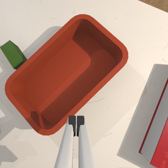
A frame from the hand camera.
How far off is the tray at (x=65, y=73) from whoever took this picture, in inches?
That's 6.8in.
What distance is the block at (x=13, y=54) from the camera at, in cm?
It's about 15.5cm away.
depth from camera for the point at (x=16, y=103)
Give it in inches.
It's about 5.3in away.
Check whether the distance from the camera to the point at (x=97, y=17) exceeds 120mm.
Yes.
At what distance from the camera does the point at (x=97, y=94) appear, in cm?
It's roughly 17.2cm from the lens.
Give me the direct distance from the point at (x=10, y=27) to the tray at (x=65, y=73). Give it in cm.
I get 13.7cm.
